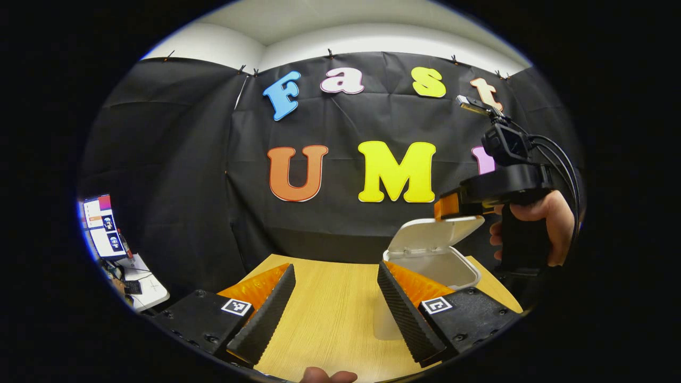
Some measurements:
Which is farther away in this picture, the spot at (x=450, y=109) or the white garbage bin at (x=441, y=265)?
spot at (x=450, y=109)

